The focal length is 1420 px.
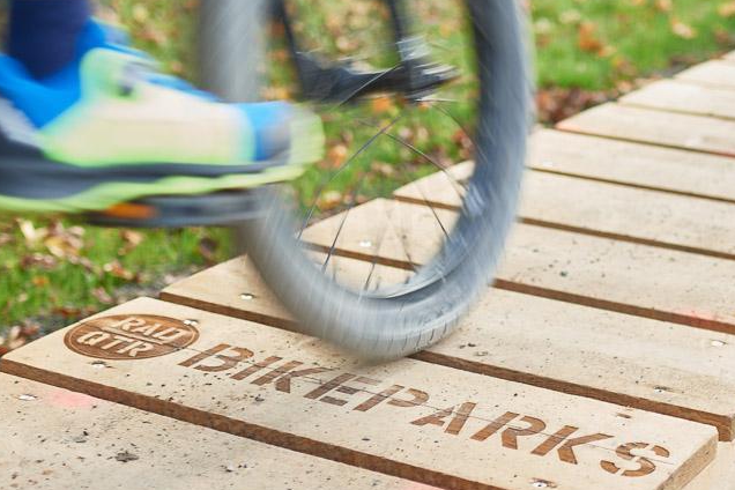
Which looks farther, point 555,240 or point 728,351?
point 555,240

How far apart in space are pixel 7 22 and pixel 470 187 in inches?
37.3

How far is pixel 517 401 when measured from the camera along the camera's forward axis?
2.14 metres

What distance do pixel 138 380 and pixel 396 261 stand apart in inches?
24.0

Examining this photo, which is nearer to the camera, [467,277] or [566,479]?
[566,479]

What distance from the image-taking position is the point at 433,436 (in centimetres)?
202

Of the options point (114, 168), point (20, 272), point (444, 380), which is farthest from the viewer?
point (20, 272)

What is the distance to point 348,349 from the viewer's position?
2.09 metres

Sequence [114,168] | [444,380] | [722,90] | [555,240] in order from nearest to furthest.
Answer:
[114,168] → [444,380] → [555,240] → [722,90]

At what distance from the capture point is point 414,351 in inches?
89.6

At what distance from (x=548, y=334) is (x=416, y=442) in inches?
18.8

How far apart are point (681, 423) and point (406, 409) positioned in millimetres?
408

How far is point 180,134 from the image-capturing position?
160 centimetres

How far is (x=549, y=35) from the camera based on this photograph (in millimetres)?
5725

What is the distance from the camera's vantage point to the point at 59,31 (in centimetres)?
158

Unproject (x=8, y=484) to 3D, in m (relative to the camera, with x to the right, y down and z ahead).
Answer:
(-0.46, 0.31, 1.91)

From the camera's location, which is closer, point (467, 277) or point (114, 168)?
point (114, 168)

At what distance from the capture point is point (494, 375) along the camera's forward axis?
7.39 feet

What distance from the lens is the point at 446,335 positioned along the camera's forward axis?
2343 millimetres

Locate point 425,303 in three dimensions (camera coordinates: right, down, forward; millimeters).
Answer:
(93, 93, 2270)

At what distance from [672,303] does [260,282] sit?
909mm

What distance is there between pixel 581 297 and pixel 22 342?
1.30m

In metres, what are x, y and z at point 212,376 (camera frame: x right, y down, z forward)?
(-0.24, 0.21, 2.26)
